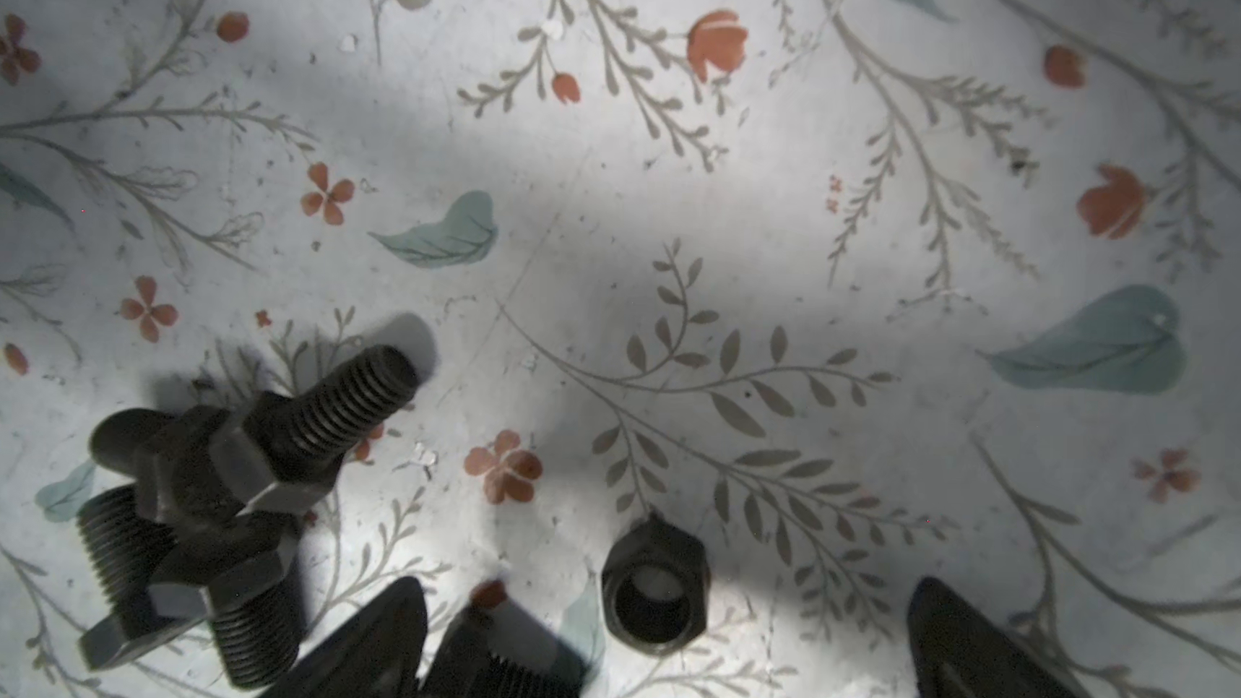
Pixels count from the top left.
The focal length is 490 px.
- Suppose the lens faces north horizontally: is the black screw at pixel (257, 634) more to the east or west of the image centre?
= west
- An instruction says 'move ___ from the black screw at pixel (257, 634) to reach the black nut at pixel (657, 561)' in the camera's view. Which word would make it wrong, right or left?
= left
